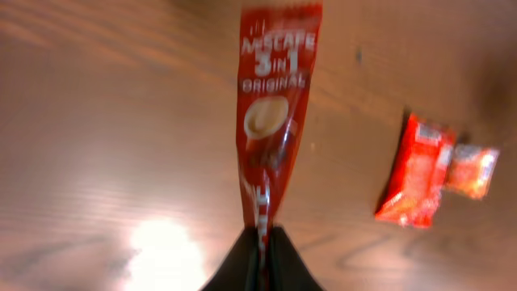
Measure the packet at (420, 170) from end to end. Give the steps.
Actual span ≈ 17.0 cm
Edge pixels: (402, 225), (435, 125)
Span in pixels = sqrt((435 - 402)^2 + (225 - 125)^2) = 105 px
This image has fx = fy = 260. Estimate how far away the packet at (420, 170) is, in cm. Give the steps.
Depth = focal length * actual span / span in pixels = 260 * 17.0 / 105 = 42.1 cm
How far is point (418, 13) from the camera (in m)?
0.385
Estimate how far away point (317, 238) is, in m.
0.381
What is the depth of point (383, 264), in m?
0.441
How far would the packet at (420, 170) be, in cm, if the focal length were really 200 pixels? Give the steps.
Depth = focal length * actual span / span in pixels = 200 * 17.0 / 105 = 32.4 cm
